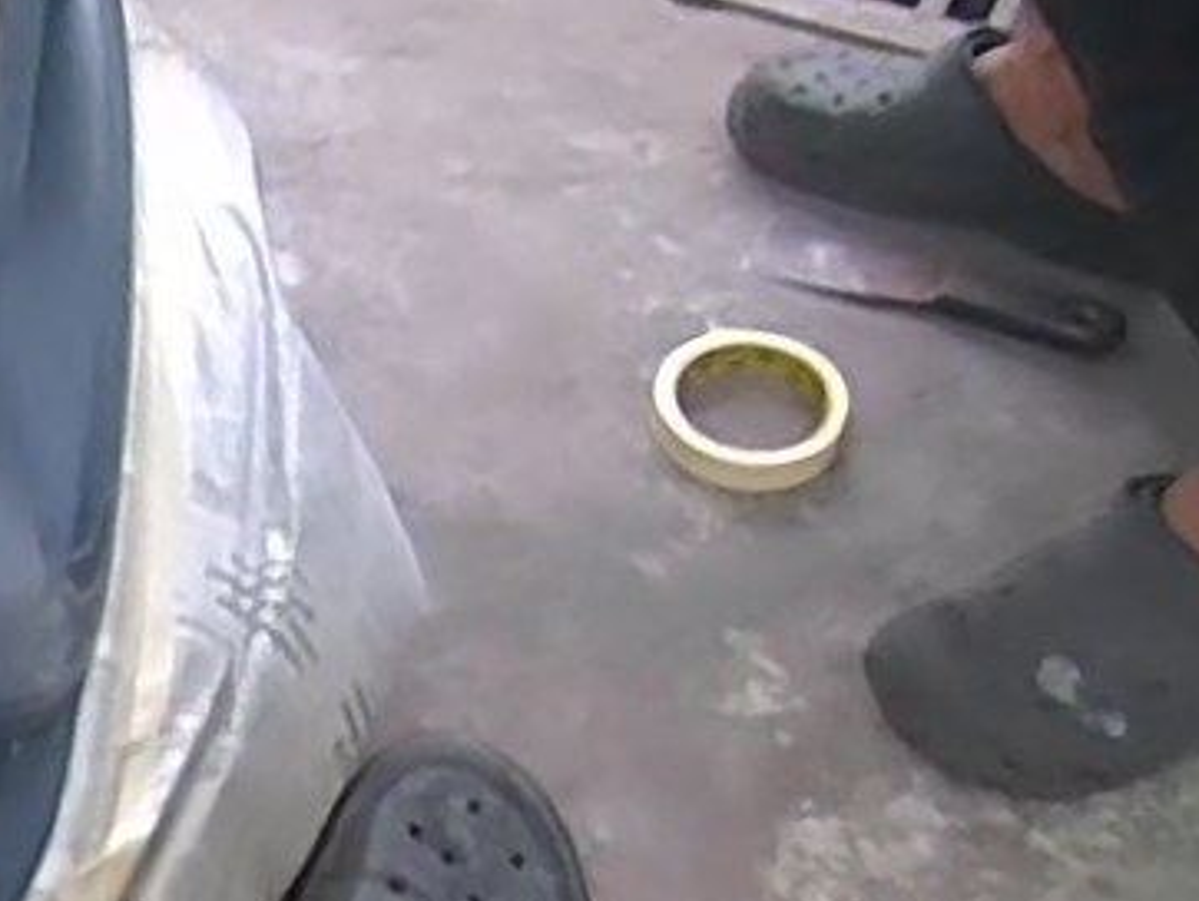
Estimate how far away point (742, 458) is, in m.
0.93
